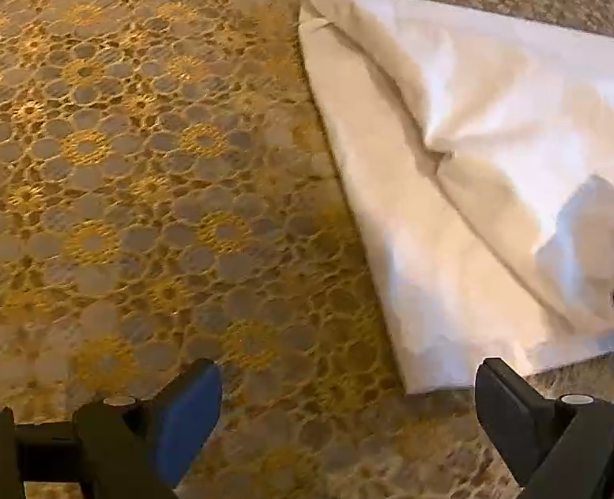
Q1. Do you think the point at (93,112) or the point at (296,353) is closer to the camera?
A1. The point at (296,353) is in front.

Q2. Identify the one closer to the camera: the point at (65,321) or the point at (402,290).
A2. The point at (65,321) sits closer.

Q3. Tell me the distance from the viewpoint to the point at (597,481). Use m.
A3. Depth: 0.071 metres.

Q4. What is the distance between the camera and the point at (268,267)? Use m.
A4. Depth: 0.214 metres.

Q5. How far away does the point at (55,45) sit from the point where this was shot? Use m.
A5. 0.248 metres or so.

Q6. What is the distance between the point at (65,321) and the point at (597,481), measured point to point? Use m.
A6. Around 0.165 metres, point to point.

